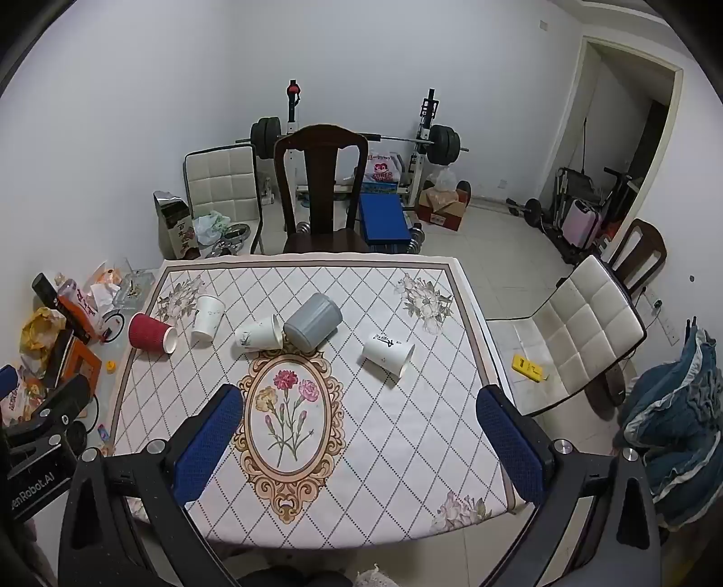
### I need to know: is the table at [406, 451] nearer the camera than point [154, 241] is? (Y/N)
Y.

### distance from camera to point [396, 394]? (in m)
0.530 metres.

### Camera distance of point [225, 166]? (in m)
1.171 metres.

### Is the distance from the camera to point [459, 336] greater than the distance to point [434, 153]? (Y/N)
N.

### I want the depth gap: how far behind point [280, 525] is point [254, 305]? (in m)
0.292 metres.

